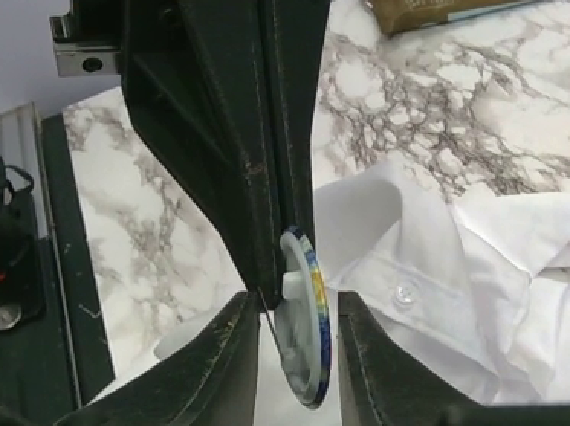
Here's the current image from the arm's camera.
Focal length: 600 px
Question: how far the surface at (148, 387) from the surface at (498, 107)
Answer: 61.8 centimetres

Question: Tell me the distance between the camera and the surface at (489, 219).
Answer: 51.0 centimetres

Question: Along the viewing direction, how far away is the surface at (498, 107)?
Answer: 63.6 centimetres

Question: Find the distance between the surface at (148, 387) and the camera.
Answer: 8.9 centimetres

Question: In this picture, how far from the camera is the surface at (396, 138)?
Answer: 64.0 centimetres

Question: How far is the surface at (168, 185) from where the picture was taken?
Answer: 66.9 centimetres

Question: How distant is the surface at (217, 9) from the surface at (168, 185)?
Answer: 54.5 centimetres

Question: From the surface at (233, 303), how far is the surface at (489, 219)?
Answer: 42.1 centimetres

